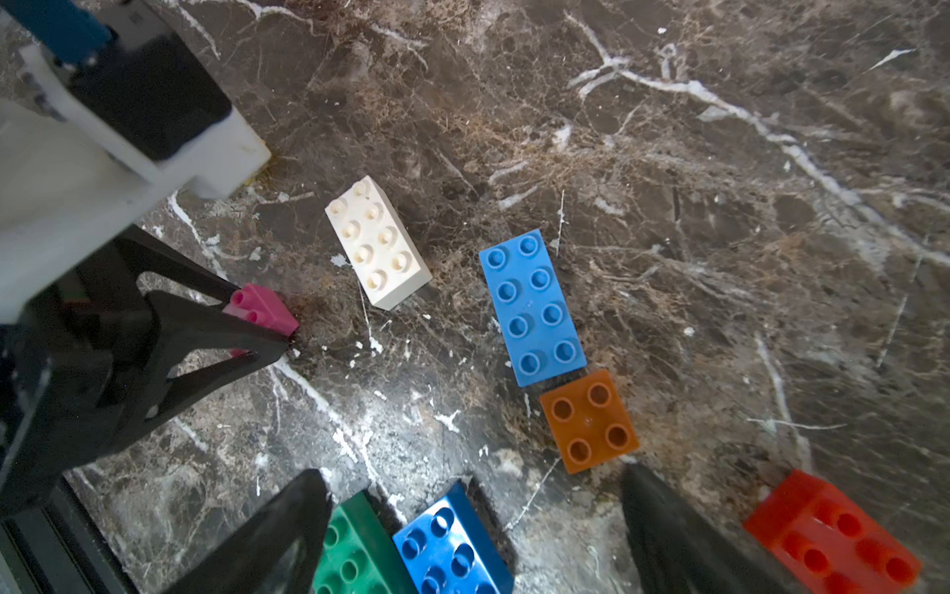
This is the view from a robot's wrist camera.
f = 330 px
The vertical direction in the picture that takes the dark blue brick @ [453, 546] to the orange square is up.
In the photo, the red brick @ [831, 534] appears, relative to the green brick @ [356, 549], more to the right.
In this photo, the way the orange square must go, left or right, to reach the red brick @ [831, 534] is right.
